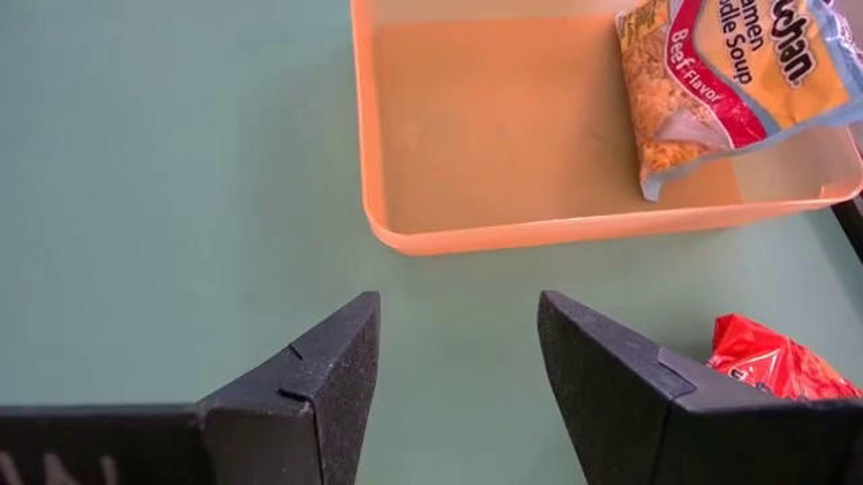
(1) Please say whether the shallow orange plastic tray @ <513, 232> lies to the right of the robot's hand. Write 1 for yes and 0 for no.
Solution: 1
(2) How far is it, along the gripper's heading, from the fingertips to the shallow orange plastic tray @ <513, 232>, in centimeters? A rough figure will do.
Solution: 10 cm
